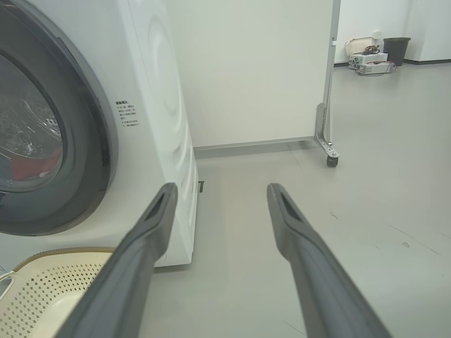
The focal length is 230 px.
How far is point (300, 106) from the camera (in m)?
0.91
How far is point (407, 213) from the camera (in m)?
0.62
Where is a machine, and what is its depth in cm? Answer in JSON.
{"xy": [95, 88], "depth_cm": 34.4}
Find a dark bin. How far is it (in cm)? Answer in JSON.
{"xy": [395, 43], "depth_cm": 196.6}
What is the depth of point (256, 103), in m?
0.90
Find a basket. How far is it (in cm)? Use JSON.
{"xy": [356, 46], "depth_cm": 213.6}
